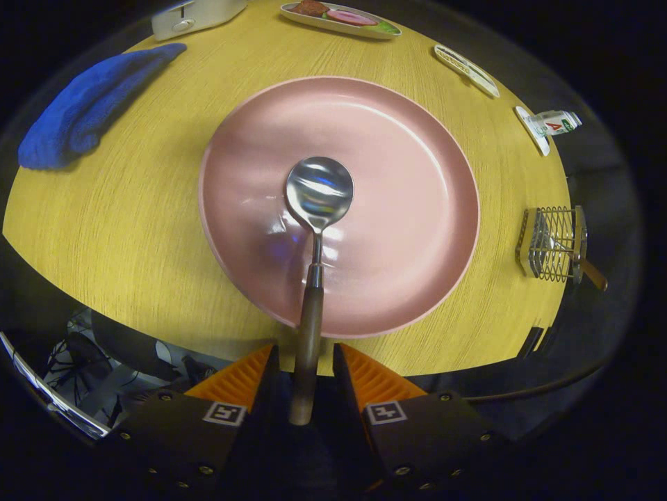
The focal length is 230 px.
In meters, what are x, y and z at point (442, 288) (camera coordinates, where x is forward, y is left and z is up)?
(0.166, -0.088, -0.033)

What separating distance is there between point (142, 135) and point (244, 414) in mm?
220

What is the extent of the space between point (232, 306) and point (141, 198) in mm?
113

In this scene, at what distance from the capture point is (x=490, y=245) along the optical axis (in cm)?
22.4

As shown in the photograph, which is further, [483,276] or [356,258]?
[483,276]

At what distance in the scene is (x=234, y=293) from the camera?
0.140m

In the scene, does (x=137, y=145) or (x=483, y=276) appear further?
(x=483, y=276)

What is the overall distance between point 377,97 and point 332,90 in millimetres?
39

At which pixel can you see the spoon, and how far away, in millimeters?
(315,230), 142 millimeters

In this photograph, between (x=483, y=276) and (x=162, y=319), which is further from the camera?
(x=483, y=276)

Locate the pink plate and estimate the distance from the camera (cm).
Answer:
(400, 230), 16.9 cm

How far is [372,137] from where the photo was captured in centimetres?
15.8

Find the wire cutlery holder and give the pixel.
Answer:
(554, 243)

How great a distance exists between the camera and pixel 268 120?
0.416ft

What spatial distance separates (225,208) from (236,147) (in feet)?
0.150

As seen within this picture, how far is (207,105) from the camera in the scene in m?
0.125

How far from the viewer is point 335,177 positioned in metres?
0.143

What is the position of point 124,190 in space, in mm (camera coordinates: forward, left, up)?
(109, 153, 55)

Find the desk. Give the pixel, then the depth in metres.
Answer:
(137, 230), 0.115 metres

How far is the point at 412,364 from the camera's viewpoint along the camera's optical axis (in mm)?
197

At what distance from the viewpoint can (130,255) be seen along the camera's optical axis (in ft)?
0.375
